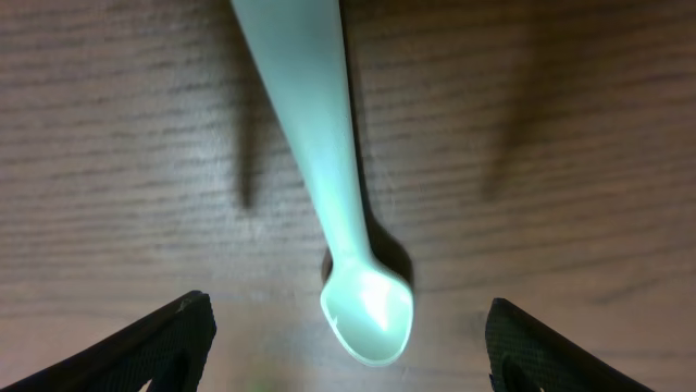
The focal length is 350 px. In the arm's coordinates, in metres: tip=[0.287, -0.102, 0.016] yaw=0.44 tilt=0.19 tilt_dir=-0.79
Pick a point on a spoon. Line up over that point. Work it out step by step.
Spoon: at (328, 164)
Where the gripper would land: (340, 264)
Error right in the picture ≈ -0.003 m
Error up in the picture ≈ 0.037 m
Picture right, in the arm's axes = (cos(yaw), sin(yaw)) = (cos(0.44), sin(0.44)) = (0.905, 0.426)
Picture up, in the arm's axes = (-sin(yaw), cos(yaw)) = (-0.426, 0.905)
Move = error right × picture right + error up × picture up = -0.003 × (0.905, 0.426) + 0.037 × (-0.426, 0.905) = (-0.018, 0.032) m
Goal = tip + move = (0.287, -0.102) + (-0.018, 0.032) = (0.269, -0.070) m
Distance to move = √((-0.018)² + 0.032²) = 0.037 m
Lined up before moving (within 0.02 m)? 0.037 ≥ 0.02, so no
